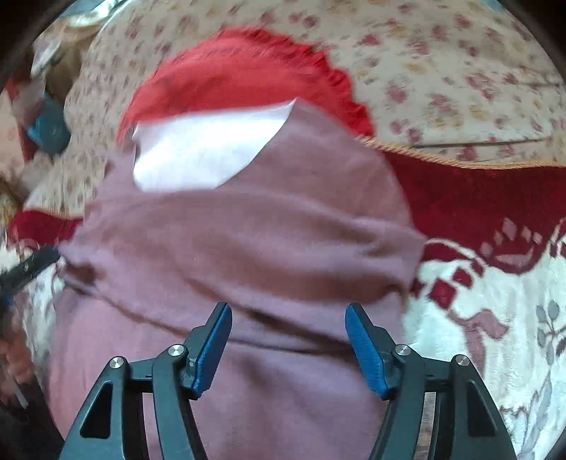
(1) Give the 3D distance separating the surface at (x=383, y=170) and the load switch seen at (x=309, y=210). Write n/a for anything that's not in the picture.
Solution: n/a
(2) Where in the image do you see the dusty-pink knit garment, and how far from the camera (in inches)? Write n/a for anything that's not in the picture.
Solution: (x=248, y=241), 6.2 inches
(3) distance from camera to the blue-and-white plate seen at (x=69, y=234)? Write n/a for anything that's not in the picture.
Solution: n/a
